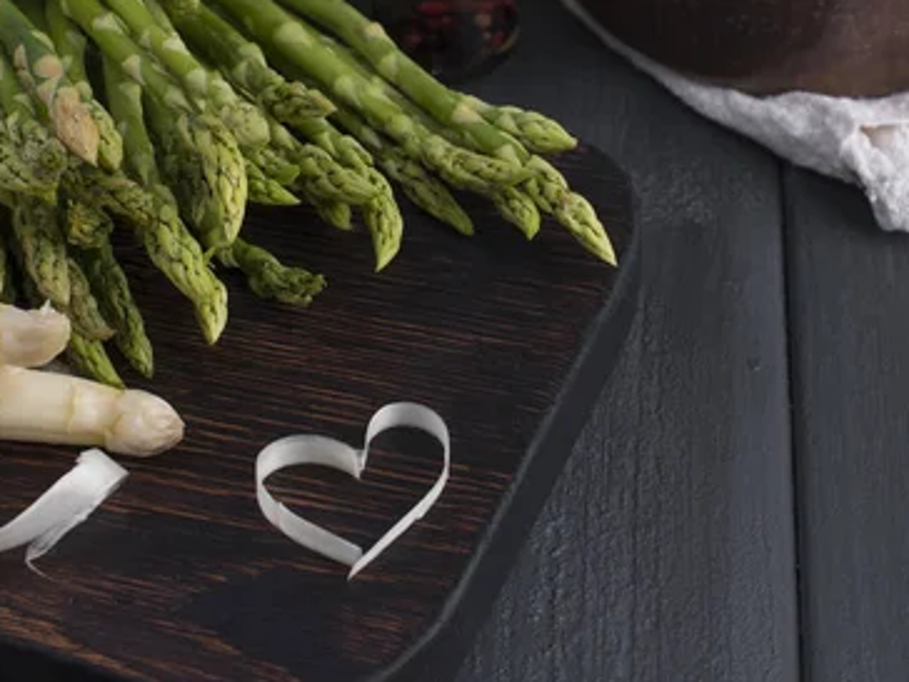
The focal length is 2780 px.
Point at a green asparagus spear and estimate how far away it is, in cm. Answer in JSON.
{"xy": [325, 13], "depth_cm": 83.7}
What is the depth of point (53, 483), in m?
0.730
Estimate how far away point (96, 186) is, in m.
0.762
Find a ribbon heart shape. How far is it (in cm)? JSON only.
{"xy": [355, 470], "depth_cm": 73.3}
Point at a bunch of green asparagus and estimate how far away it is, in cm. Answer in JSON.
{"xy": [146, 123], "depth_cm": 80.3}
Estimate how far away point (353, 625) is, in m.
0.692
